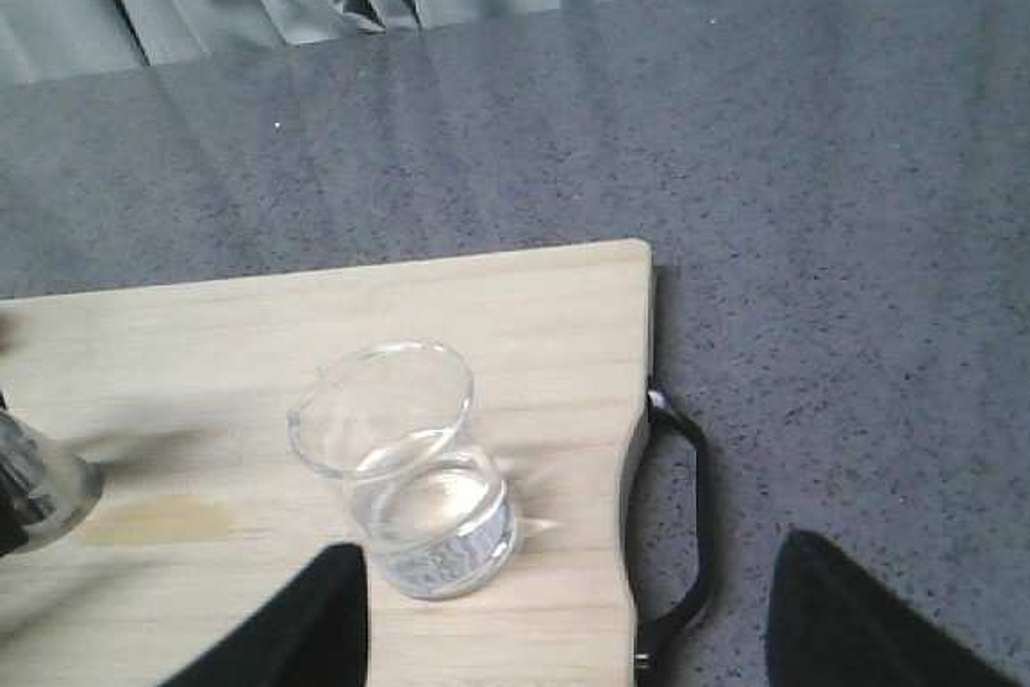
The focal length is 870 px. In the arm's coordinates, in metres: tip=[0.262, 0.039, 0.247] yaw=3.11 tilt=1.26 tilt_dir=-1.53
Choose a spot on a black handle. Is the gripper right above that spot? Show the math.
Black handle: pixel (706, 520)
Where the gripper would land: below the image
Offset right in the image ≈ 0.014 m
Offset up in the image ≈ 0.103 m
Image right, in the arm's axes = (cos(yaw), sin(yaw)) = (cos(3.11), sin(3.11)) = (-1.000, 0.032)
Image up, in the arm's axes = (-sin(yaw), cos(yaw)) = (-0.032, -1.000)
Move = offset right × image right + offset up × image up = 0.014 × (-1.000, 0.032) + 0.103 × (-0.032, -1.000) = (-0.017, -0.103) m
Target = tip + move = (0.262, 0.039) + (-0.017, -0.103) = (0.245, -0.064) m
Length of the move = √((-0.017)² + (-0.103)²) = 0.104 m
Lined up (within 0.02 m)? 0.104 ≥ 0.02, so no
